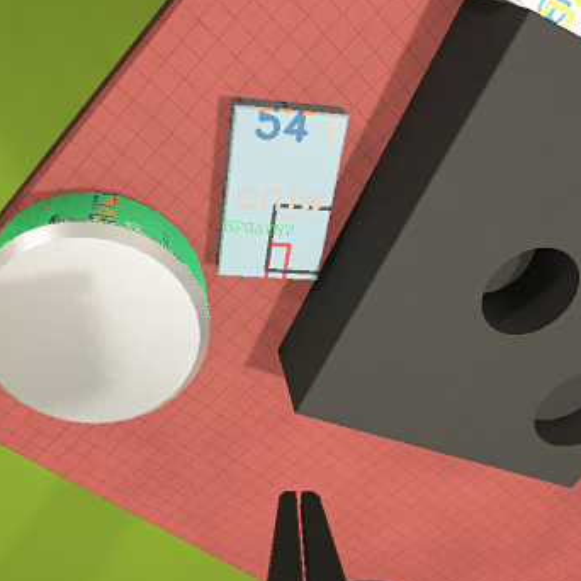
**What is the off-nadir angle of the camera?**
31 degrees

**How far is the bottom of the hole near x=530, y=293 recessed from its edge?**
32 mm

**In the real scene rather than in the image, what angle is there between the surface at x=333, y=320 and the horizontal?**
90 degrees

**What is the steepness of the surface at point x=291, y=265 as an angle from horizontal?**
0 degrees

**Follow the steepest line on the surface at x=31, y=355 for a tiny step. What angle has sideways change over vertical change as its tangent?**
90 degrees

